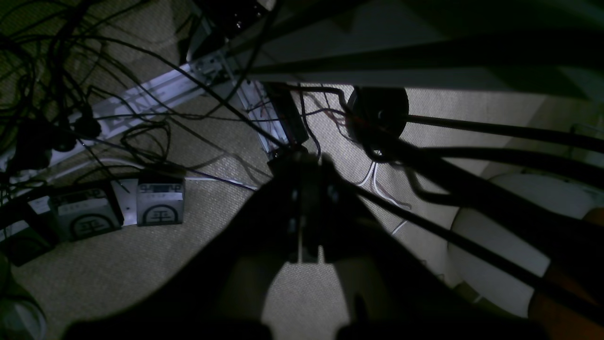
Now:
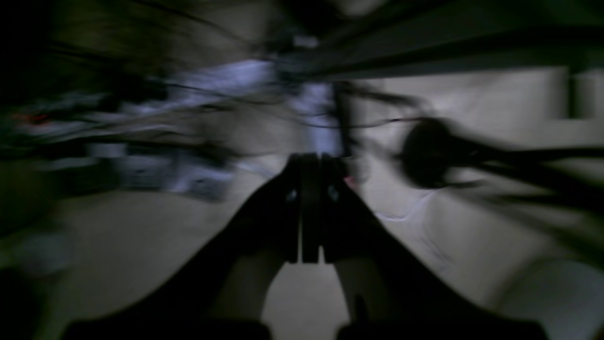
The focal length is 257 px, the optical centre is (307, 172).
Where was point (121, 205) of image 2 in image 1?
[73, 257]
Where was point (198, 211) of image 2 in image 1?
[161, 239]
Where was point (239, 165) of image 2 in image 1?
[189, 179]
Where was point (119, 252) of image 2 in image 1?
[89, 303]
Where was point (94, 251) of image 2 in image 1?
[61, 310]
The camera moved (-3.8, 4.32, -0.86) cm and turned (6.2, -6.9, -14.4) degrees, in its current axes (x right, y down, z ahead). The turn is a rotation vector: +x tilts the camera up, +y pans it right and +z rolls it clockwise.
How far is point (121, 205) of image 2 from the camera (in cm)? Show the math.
Same point in image 1: (73, 257)
Lens distortion: small
Corrected for the turn = (73, 257) rotated by (-6.2, 6.9, 14.4) degrees = (103, 225)
Shift in y = 225 − 205 = 20 px
Pixels from centre = 225 − 172 = 53 px
Depth = (focal length × move down − pixels from centre × move ahead) ÷ shift = (257 × 4.32 − 53 × (-0.86)) ÷ 20 = (1110.24 − (-45.58)) ÷ 20 = 1155.82 ÷ 20 = 57.8 cm
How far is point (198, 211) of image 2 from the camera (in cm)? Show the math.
Same point in image 1: (161, 239)
Lens distortion: small
Corrected for the turn = (161, 239) rotated by (-6.2, 6.9, 14.4) degrees = (181, 230)
Shift in y = 230 − 211 = 19 px
Pixels from centre = 230 − 172 = 58 px
Depth = (focal length × move down − pixels from centre × move ahead) ÷ shift = (257 × 4.32 − 58 × (-0.86)) ÷ 19 = (1110.24 − (-49.88)) ÷ 19 = 1160.12 ÷ 19 = 61.1 cm
